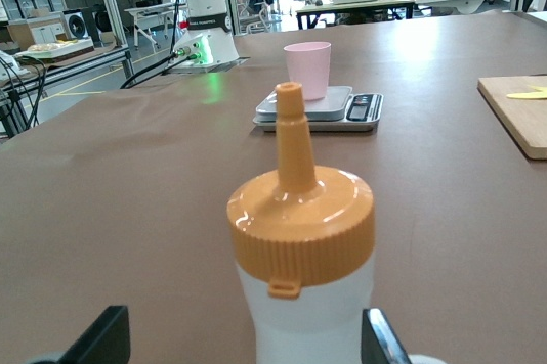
Prompt: left or right to line up w/ the bottle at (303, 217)?
Response: right

Prompt: up or down, gripper frame, gripper line to the bottle, how far
Response: 5.0 cm up

